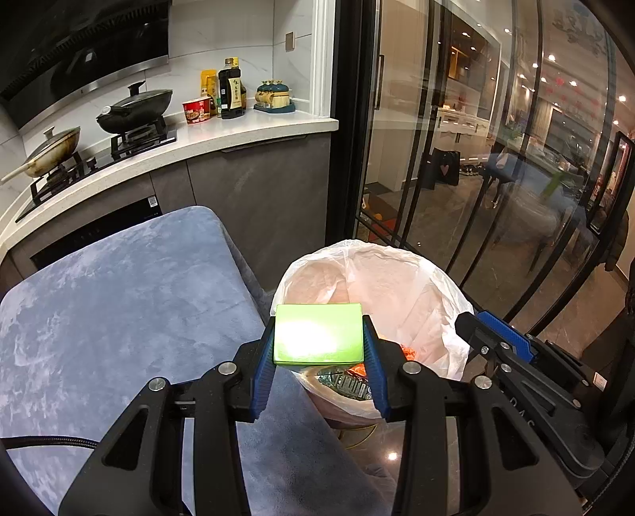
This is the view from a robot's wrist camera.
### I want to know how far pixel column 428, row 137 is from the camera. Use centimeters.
55.2 cm

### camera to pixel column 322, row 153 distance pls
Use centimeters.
83.5 cm

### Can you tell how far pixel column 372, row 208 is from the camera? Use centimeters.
87.1 cm

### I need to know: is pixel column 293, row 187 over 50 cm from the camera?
Yes

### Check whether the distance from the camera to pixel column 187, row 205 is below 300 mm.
No

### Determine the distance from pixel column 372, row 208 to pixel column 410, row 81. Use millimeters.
475 mm

